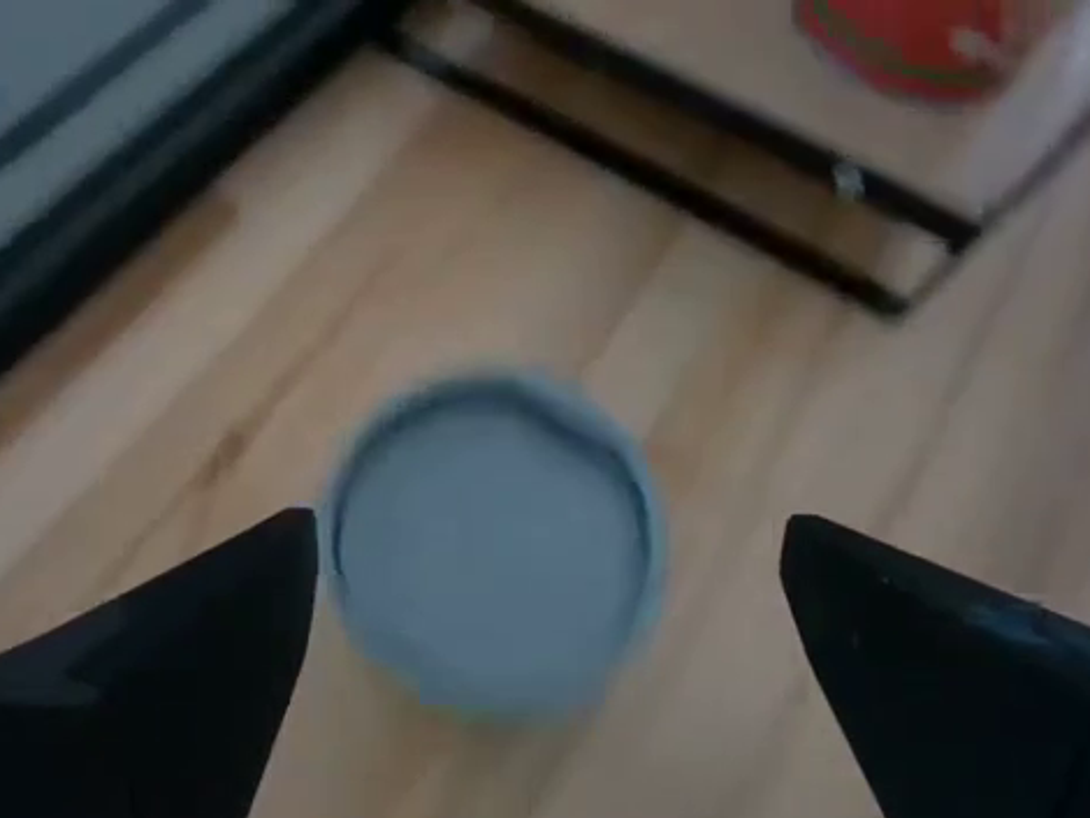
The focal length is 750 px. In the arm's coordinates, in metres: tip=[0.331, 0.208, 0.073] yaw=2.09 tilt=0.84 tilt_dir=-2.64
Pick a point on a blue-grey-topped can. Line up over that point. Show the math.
Blue-grey-topped can: pixel (490, 522)
Spot straight below the gripper: (552, 605)
Offset right in the image ≈ -0.011 m
Offset up in the image ≈ 0.015 m
Image right, in the arm's axes = (cos(yaw), sin(yaw)) = (cos(2.09), sin(2.09)) = (-0.496, 0.868)
Image up, in the arm's axes = (-sin(yaw), cos(yaw)) = (-0.868, -0.496)
Move = offset right * image right + offset up * image up = -0.011 * (-0.496, 0.868) + 0.015 * (-0.868, -0.496) = (-0.008, -0.017) m
Goal = tip + move = (0.331, 0.208) + (-0.008, -0.017) = (0.323, 0.191) m
Distance to move = sqrt((-0.008)^2 + (-0.017)^2) = 0.019 m
Already lined up (within 0.02 m)? 0.019 < 0.02, so yes
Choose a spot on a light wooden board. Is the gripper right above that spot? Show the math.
Light wooden board: pixel (409, 246)
Spot straight below the gripper: (552, 605)
Offset right in the image ≈ -0.035 m
Offset up in the image ≈ 0.122 m
Image right, in the arm's axes = (cos(yaw), sin(yaw)) = (cos(2.09), sin(2.09)) = (-0.496, 0.868)
Image up, in the arm's axes = (-sin(yaw), cos(yaw)) = (-0.868, -0.496)
Move = offset right * image right + offset up * image up = -0.035 * (-0.496, 0.868) + 0.122 * (-0.868, -0.496) = (-0.089, -0.091) m
Goal = tip + move = (0.331, 0.208) + (-0.089, -0.091) = (0.242, 0.117) m
Distance to move = sqrt((-0.089)^2 + (-0.091)^2) = 0.127 m
Lined up (within 0.02 m)? 0.127 >= 0.02, so no
